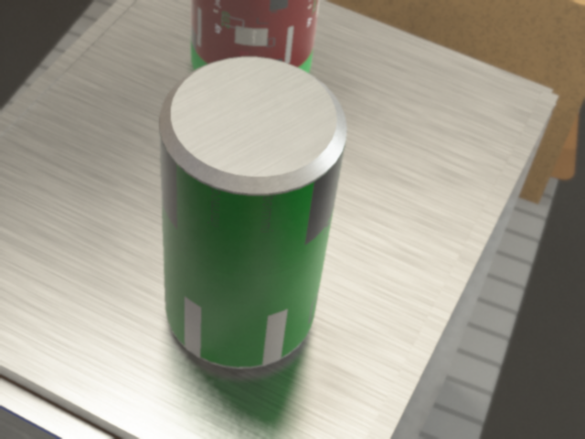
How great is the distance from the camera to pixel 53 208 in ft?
1.542

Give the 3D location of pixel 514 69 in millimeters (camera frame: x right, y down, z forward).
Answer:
(180, -122, 814)

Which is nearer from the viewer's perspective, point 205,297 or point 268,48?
point 205,297

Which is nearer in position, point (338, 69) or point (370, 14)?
point (338, 69)

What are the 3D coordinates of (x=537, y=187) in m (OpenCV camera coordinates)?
(0.219, -0.029, 0.897)

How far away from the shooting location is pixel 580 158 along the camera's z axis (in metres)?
2.269

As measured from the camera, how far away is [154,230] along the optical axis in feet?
1.531

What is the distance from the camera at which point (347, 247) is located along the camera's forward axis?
469mm

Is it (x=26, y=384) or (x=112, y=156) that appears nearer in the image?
(x=26, y=384)

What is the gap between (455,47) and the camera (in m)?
0.822

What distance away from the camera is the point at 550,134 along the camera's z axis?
2.782 ft

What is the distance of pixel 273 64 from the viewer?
0.365m

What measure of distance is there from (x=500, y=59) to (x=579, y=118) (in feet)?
5.327

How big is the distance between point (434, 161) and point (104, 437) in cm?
21.4

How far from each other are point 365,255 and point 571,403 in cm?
152.0

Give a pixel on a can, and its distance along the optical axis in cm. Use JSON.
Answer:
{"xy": [247, 207], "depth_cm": 33.6}

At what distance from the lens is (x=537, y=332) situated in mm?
1963

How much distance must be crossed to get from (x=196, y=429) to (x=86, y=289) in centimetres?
8.4
